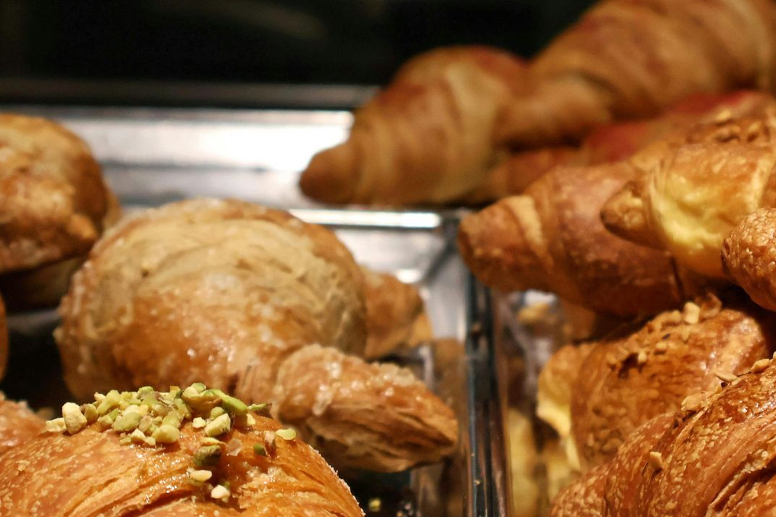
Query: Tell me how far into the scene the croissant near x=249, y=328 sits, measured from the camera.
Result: 54.9 centimetres
